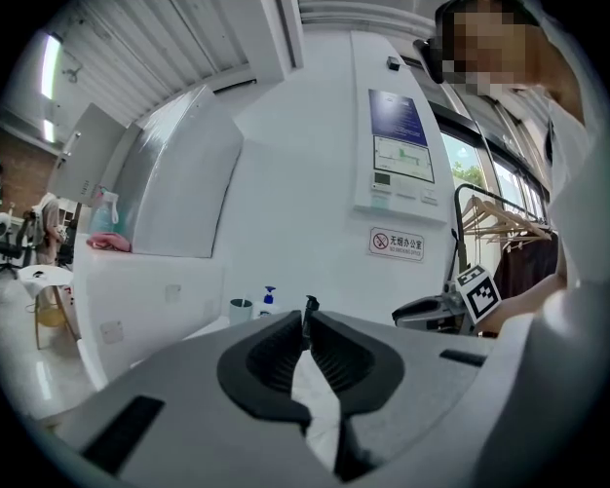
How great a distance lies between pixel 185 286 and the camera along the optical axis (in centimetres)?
40.9

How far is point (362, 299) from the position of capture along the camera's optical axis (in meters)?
0.543

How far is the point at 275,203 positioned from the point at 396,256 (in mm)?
566

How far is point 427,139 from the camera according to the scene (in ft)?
1.781

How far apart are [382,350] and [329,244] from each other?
536mm

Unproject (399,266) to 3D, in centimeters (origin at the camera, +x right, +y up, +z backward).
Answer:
(38.6, -9.4, -54.1)

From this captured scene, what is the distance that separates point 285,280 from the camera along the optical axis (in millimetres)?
587

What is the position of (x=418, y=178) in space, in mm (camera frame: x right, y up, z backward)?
(507, 289, -525)

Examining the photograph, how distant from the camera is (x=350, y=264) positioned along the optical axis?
0.566 metres

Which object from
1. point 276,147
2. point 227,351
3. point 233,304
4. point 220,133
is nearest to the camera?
point 227,351

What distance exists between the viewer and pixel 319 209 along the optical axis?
1.990ft

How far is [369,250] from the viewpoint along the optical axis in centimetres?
56.3

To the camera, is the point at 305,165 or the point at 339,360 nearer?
the point at 339,360

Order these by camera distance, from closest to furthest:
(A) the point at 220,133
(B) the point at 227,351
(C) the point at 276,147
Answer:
(B) the point at 227,351 → (A) the point at 220,133 → (C) the point at 276,147

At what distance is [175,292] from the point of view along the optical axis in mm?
368

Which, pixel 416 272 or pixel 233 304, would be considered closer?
pixel 233 304

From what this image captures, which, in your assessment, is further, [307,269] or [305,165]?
[305,165]

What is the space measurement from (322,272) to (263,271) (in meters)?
0.244

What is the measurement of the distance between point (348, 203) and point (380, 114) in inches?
23.11

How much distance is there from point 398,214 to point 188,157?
0.845 m

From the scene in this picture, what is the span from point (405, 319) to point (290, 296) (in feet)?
1.423

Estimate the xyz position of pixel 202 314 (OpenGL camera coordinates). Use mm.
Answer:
(-401, -277, -476)

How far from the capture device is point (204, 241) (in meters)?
0.574
